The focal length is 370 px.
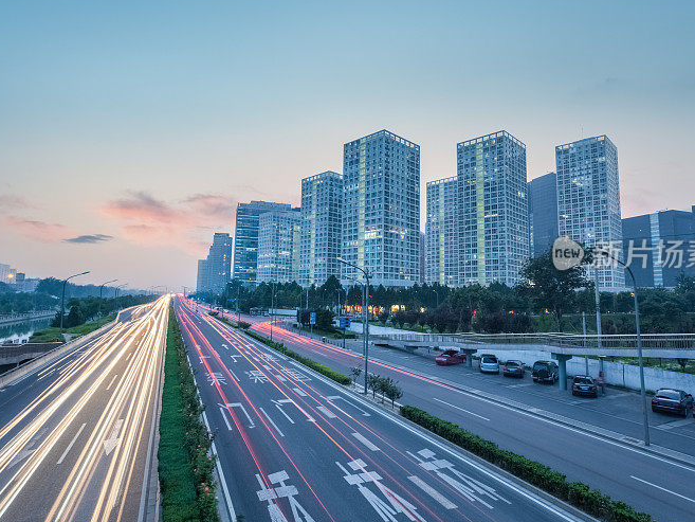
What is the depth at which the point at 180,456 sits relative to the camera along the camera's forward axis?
16504 mm

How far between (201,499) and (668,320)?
201ft

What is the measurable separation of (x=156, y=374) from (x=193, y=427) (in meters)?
23.5

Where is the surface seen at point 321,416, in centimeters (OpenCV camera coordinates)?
(-168, 1034, 2457)

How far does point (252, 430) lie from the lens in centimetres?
2186

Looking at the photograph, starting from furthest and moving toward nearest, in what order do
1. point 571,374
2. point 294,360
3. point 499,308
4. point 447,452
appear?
point 499,308, point 294,360, point 571,374, point 447,452

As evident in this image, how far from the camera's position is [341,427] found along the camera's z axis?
22.5 metres

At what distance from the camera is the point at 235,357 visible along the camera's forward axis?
160ft

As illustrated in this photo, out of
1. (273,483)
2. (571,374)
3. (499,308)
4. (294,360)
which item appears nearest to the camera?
(273,483)

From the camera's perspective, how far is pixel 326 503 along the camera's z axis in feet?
45.1

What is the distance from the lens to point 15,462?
17833mm

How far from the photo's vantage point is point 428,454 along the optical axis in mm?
18228

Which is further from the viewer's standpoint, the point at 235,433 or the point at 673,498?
the point at 235,433

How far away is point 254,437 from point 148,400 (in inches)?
497

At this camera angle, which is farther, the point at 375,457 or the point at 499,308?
the point at 499,308

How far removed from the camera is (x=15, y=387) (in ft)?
109

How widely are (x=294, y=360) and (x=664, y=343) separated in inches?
1443

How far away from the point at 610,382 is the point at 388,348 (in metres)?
32.6

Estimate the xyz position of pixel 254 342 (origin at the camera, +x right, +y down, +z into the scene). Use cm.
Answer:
(-1572, 1411, 6387)

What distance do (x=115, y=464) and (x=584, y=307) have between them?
82.3 meters

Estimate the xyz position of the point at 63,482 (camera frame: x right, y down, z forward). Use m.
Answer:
(-11.59, 9.13, 15.83)

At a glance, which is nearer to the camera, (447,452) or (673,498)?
(673,498)

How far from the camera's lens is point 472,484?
15.0 m
